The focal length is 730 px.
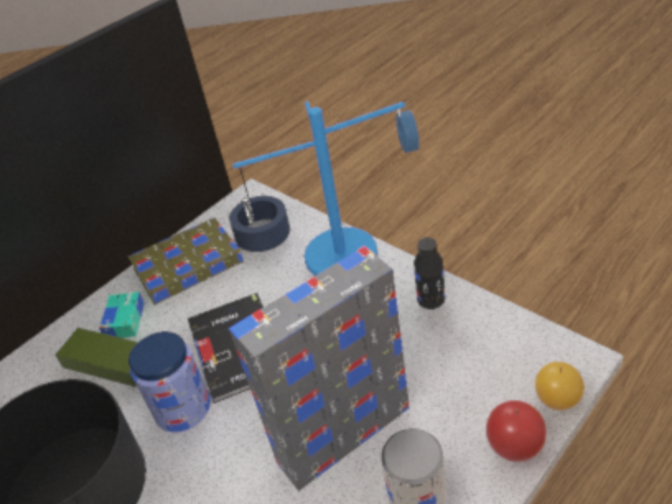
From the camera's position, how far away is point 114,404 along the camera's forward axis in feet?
3.31

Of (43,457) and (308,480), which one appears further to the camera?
(43,457)

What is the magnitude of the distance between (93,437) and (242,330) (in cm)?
40.9

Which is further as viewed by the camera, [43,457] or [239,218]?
[239,218]

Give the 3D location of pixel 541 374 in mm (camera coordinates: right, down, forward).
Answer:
(282, 168, 994)

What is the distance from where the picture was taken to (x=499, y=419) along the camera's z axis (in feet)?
3.07

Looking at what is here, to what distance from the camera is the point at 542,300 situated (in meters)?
2.07

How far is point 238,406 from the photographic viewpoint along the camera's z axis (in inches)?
43.06

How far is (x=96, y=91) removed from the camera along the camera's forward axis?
1270mm

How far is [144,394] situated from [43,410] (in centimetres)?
15.3

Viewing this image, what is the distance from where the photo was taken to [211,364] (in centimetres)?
114.2

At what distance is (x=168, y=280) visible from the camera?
1272 mm

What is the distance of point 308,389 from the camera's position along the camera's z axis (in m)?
0.88

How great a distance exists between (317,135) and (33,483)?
63.7cm

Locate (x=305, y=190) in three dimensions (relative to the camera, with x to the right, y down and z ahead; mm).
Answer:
(-108, -222, 2600)

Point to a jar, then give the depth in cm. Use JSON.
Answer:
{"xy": [168, 381], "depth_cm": 99.6}

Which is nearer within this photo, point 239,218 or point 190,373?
point 190,373

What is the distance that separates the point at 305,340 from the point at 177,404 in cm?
29.7

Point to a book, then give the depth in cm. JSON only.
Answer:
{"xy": [185, 261], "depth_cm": 130.3}
